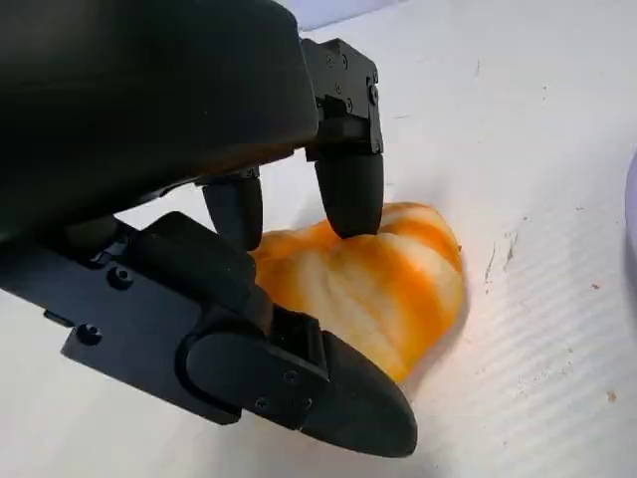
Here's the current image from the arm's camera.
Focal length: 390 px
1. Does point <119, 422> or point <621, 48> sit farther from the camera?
Point <621, 48>.
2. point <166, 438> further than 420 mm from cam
No.
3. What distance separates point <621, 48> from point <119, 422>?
Around 345 mm.
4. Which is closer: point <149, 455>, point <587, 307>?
Point <587, 307>.
